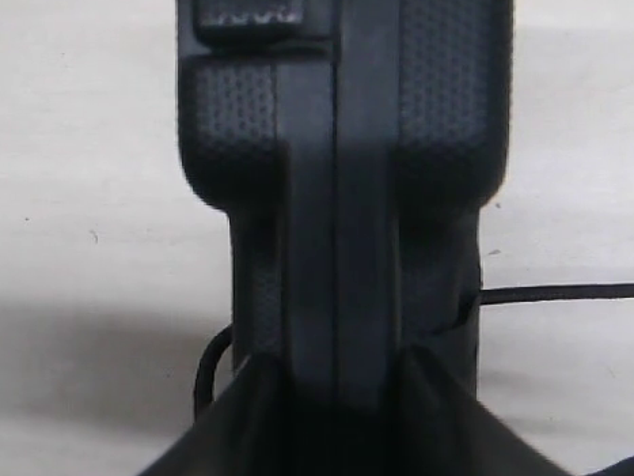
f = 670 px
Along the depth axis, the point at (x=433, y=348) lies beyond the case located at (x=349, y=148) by 2.3 centimetres.
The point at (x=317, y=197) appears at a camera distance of 10.6 centimetres.
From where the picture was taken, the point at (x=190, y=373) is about 33.1 centimetres away.
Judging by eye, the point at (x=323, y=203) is 10.6 centimetres from the camera.
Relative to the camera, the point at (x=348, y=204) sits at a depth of 10.6 centimetres.
